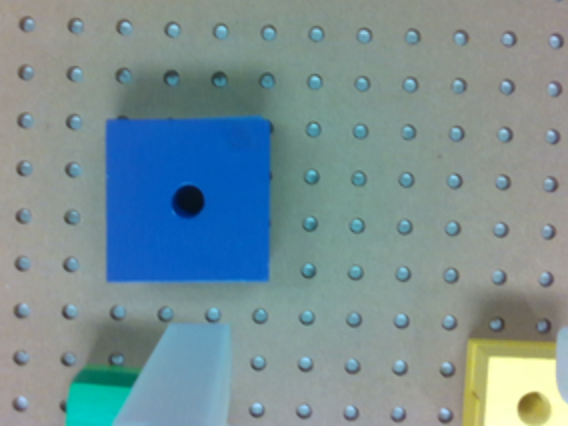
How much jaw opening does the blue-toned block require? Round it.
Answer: about 8 cm
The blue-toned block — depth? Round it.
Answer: about 30 cm
